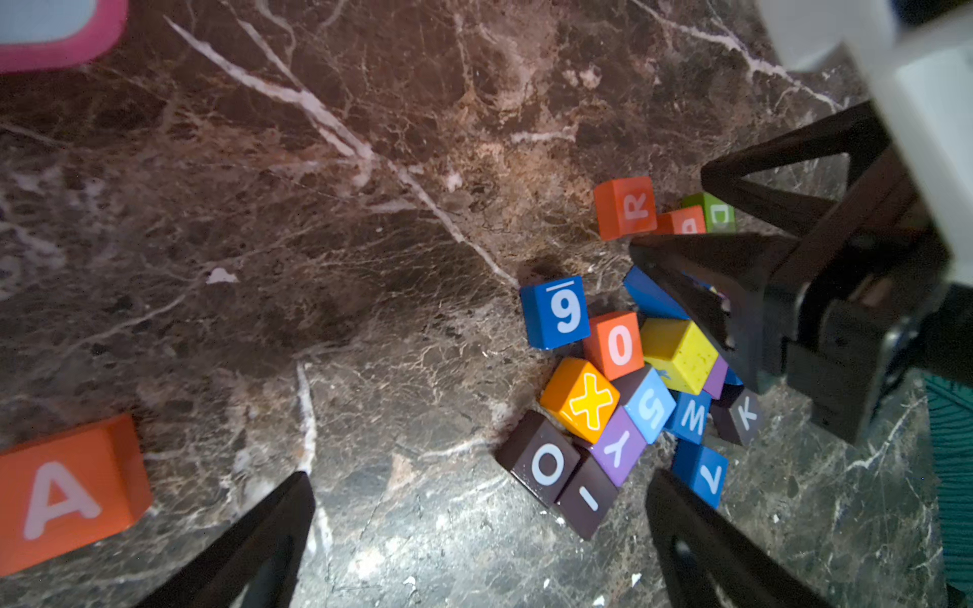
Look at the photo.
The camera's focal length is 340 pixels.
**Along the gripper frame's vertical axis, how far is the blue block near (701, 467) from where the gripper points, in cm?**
down 9.3

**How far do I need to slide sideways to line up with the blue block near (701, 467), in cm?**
right 13.6

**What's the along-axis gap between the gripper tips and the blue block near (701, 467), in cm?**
7.9

